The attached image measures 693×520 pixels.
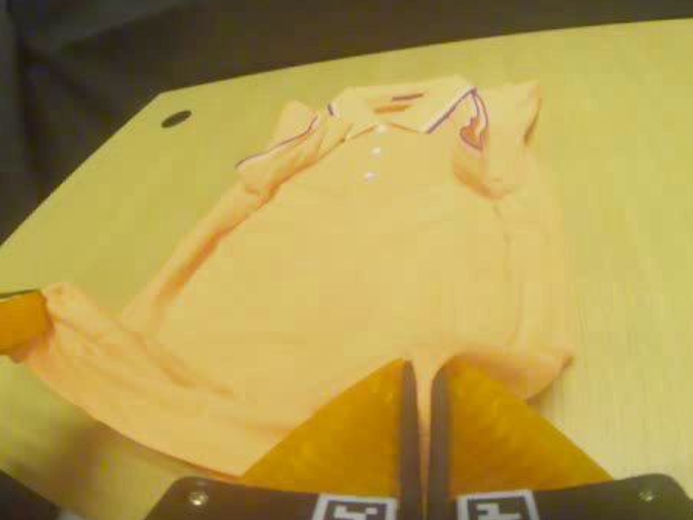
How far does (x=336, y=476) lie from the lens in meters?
0.097

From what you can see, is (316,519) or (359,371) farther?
(359,371)

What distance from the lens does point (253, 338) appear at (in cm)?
34.1

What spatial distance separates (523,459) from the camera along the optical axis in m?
0.097

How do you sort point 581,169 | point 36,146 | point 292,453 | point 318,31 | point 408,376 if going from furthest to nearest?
point 36,146, point 318,31, point 581,169, point 408,376, point 292,453

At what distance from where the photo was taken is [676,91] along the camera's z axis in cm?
39.7

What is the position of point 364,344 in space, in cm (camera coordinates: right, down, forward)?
(1.0, 6.2, 31.2)

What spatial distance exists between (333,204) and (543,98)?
26.0 cm

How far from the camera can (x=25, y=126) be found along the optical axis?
860 millimetres

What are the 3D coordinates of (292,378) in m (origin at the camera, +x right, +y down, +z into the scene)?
(-0.036, 0.086, 0.307)

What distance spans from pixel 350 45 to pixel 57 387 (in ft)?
2.198

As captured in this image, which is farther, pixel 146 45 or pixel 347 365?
pixel 146 45

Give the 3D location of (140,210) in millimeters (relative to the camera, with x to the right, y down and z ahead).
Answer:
(-234, -52, 520)

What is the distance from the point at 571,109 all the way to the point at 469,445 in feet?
1.438

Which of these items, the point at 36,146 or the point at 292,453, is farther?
the point at 36,146

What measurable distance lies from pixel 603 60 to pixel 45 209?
2.571 feet

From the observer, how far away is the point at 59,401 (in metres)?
0.323

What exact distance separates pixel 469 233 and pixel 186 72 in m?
0.688

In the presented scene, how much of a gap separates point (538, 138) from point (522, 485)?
39.9 centimetres

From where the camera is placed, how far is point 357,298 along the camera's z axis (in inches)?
13.53

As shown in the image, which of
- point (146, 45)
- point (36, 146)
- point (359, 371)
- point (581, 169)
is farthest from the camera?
point (36, 146)

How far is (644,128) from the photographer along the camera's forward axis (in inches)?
14.80

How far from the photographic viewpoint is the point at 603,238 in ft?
1.013
